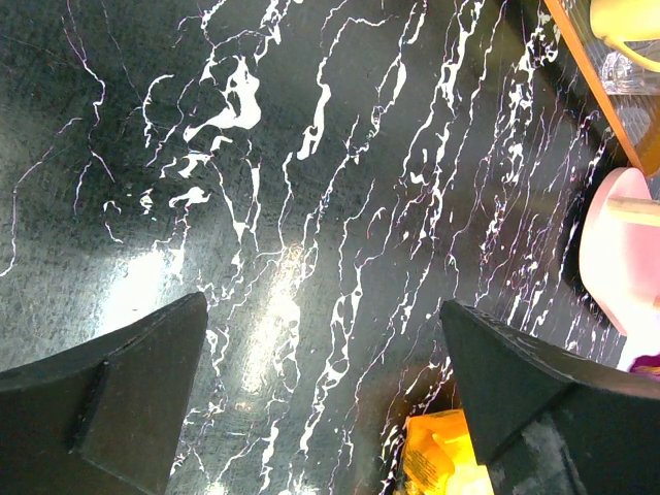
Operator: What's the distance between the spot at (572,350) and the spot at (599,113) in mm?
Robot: 349
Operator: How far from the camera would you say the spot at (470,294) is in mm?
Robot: 417
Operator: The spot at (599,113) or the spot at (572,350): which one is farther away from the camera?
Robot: spot at (572,350)
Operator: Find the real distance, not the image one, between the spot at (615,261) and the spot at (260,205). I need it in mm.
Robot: 561
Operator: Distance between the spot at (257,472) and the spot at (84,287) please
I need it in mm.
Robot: 189
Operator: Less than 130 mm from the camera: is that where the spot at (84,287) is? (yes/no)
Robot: no
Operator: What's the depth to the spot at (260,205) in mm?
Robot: 255
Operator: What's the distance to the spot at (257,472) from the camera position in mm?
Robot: 299
